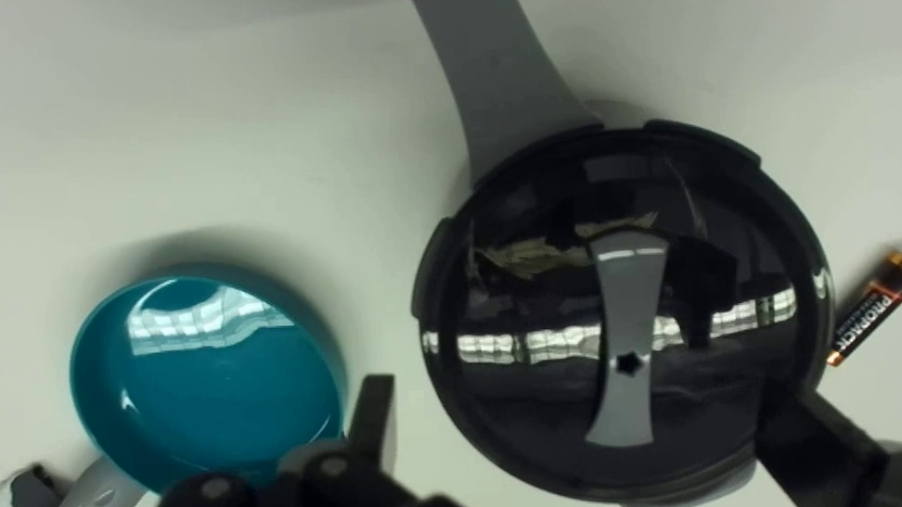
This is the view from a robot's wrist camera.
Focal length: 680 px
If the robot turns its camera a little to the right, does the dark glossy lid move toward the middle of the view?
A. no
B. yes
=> B
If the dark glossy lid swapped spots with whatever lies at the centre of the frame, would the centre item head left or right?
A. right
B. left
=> A
